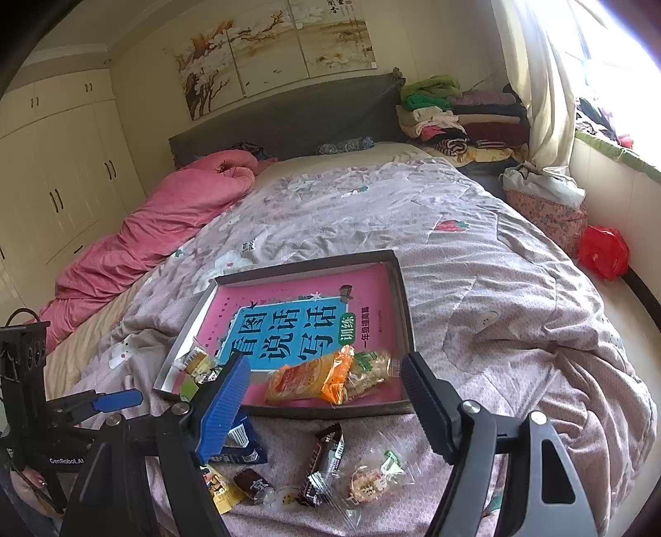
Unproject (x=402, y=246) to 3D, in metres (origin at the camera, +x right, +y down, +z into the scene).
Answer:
(0.126, -0.071, 0.412)

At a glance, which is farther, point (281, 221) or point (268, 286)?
point (281, 221)

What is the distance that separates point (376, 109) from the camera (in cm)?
158.7

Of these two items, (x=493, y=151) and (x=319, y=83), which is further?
(x=319, y=83)

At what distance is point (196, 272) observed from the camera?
1.647ft

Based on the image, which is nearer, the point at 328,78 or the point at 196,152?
the point at 328,78

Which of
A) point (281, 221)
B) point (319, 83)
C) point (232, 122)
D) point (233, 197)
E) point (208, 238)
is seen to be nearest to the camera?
point (281, 221)

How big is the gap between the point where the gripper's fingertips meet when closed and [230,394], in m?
0.056

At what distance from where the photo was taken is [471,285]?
0.950 ft

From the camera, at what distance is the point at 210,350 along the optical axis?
31.9 centimetres

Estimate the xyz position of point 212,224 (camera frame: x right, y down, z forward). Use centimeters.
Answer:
(-39.4, -22.2, 79.0)

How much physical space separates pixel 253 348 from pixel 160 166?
276.6cm

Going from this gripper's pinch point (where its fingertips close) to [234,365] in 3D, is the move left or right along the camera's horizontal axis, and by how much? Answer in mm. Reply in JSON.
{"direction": "left", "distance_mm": 42}

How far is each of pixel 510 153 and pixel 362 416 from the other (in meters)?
1.785

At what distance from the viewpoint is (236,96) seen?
171.0cm

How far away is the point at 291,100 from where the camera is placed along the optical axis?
1.622 metres

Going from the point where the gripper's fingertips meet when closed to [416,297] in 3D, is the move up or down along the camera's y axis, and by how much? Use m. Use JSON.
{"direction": "up", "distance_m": 0.026}

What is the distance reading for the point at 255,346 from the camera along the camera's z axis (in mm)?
307

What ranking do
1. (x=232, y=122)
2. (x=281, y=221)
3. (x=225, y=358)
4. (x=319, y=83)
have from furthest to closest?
(x=232, y=122)
(x=319, y=83)
(x=281, y=221)
(x=225, y=358)

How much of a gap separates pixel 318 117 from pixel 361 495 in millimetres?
2143

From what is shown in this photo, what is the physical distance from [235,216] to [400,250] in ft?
1.958

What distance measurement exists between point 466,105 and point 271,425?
1.932 metres

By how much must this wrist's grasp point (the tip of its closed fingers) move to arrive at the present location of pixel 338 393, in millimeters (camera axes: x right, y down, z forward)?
(7, 39, 44)

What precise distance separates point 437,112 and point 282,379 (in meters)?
1.776

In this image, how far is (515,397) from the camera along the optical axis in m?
0.176

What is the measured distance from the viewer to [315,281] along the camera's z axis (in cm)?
37.8

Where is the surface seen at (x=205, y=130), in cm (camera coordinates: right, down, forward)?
(-110.3, -143.5, 177.8)
